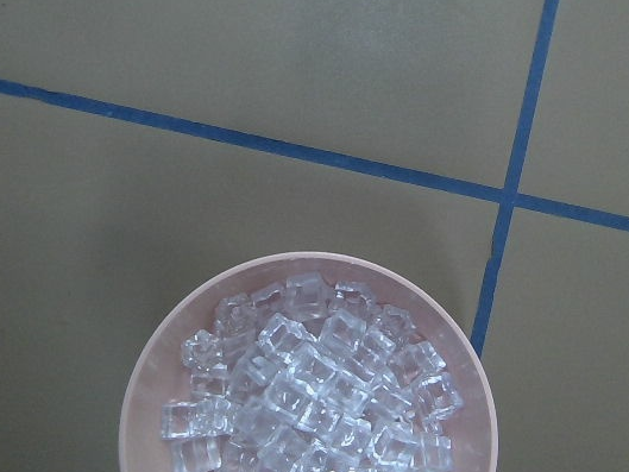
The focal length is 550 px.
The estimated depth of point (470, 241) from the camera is 15 in.
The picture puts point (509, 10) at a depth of 16 in.
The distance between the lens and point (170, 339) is 12 in.
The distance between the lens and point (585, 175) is 15 in.
